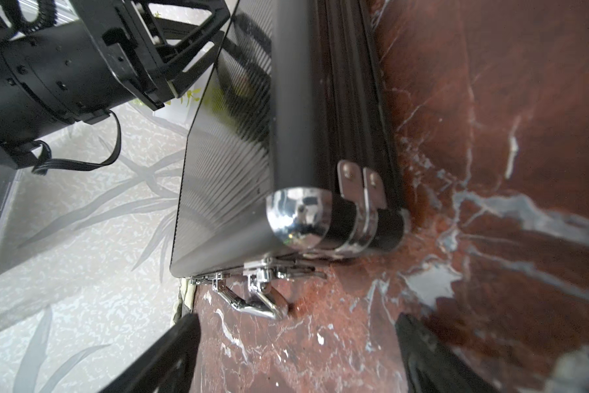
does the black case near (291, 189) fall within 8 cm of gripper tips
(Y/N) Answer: Y
